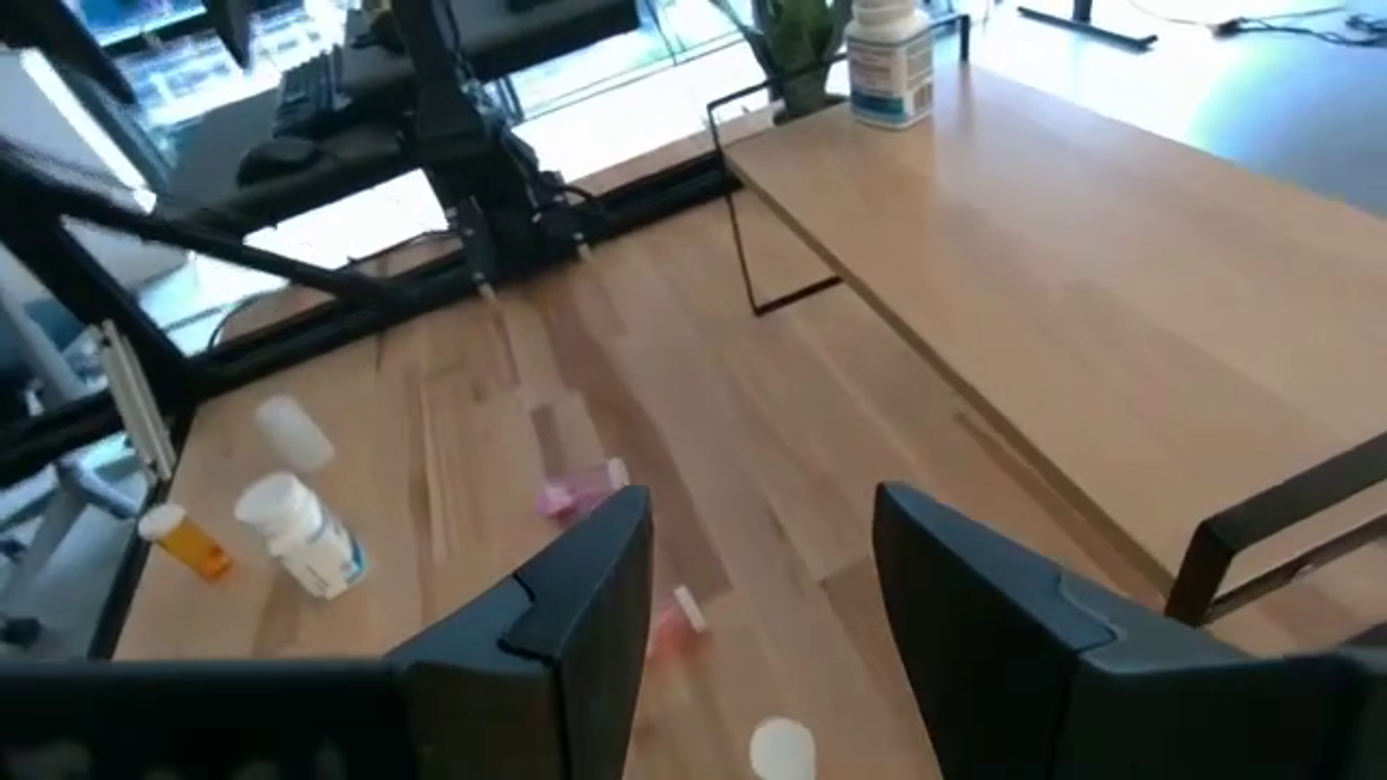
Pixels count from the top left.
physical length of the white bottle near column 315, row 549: 0.089 m
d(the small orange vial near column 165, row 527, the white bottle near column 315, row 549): 0.123 m
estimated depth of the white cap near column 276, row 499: 0.423 m
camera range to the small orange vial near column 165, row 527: 0.468 m
